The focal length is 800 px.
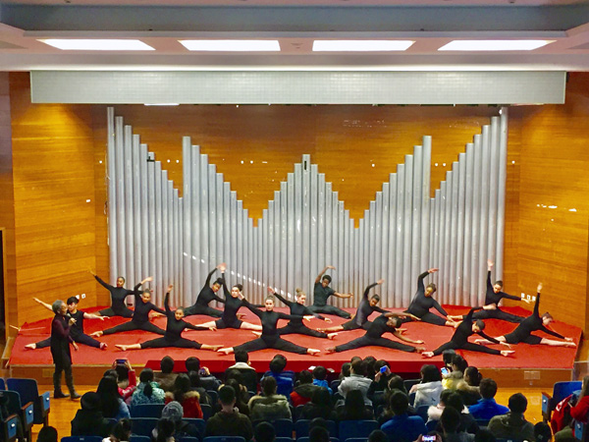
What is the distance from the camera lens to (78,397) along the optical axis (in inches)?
381

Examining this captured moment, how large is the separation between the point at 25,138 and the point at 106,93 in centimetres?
154

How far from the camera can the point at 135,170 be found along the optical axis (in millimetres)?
12578

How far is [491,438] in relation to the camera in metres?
5.63

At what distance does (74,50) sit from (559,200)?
288 inches

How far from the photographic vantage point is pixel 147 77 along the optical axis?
1095 centimetres

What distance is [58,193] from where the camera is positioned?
12.1 meters

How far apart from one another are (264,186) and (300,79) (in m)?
2.38

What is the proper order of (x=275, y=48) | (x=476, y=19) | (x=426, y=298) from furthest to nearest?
(x=426, y=298)
(x=275, y=48)
(x=476, y=19)

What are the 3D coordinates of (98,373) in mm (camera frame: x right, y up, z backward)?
(-2480, -1933, -10109)

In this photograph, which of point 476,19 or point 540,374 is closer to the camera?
point 476,19

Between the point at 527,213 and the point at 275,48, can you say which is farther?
the point at 527,213

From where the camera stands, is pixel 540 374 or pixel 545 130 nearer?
pixel 540 374

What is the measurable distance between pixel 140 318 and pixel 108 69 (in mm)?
3473

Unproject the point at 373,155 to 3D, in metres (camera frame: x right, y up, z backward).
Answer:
(1.25, 1.04, -12.66)

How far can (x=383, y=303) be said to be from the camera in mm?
12859

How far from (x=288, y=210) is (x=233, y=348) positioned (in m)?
3.01

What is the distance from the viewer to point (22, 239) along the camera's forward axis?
11609mm

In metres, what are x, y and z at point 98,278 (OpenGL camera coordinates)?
(-2.91, -0.85, -11.85)

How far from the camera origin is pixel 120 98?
11.0m

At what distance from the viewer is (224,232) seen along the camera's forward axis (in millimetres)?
12750

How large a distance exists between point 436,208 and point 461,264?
3.23ft

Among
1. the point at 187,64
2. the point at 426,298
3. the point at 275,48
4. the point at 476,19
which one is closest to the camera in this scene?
the point at 476,19
